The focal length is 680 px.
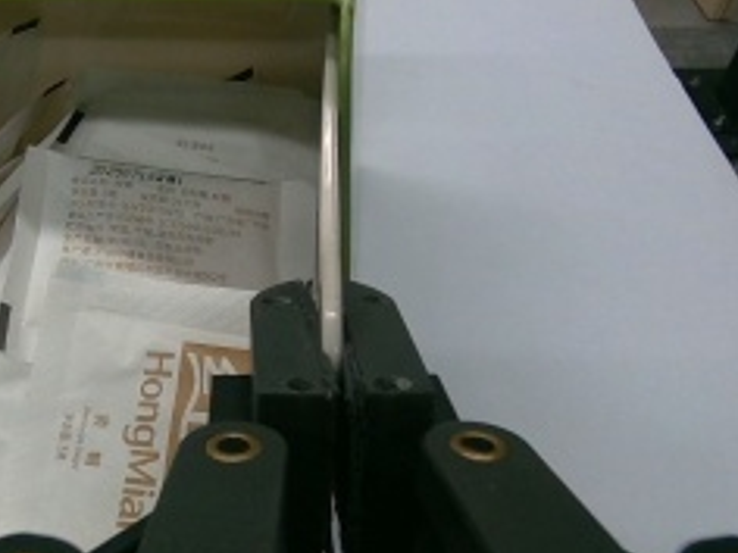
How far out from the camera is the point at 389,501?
7.9cm

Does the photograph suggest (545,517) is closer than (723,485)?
Yes

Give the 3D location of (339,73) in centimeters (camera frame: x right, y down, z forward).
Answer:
(-0.4, -2.8, 9.6)

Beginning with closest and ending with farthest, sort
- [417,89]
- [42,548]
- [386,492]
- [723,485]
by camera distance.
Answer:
1. [42,548]
2. [386,492]
3. [723,485]
4. [417,89]

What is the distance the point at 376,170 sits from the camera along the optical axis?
0.954ft

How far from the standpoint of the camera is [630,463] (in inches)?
8.11

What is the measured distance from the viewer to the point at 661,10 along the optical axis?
185.8 centimetres

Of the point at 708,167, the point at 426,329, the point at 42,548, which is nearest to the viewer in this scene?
the point at 42,548

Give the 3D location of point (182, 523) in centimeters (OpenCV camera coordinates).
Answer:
(-1.6, 2.2, 5.7)

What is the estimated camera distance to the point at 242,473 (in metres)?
0.065

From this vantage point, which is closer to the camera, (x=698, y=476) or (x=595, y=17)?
(x=698, y=476)

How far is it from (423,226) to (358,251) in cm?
2.9

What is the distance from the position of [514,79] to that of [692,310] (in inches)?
5.75

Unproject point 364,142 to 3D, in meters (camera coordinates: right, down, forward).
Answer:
(-0.003, -0.059, 0.304)

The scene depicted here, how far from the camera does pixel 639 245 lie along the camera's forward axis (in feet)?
0.875

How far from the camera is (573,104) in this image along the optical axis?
0.326m

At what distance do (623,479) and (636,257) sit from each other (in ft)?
0.298

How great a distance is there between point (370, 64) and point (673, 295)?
0.181 meters

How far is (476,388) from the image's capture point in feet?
0.722

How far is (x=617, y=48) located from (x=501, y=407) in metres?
0.223

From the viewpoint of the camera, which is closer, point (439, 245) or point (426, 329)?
point (426, 329)

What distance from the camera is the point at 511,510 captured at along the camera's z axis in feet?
0.206

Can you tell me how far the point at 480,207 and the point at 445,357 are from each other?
0.247ft
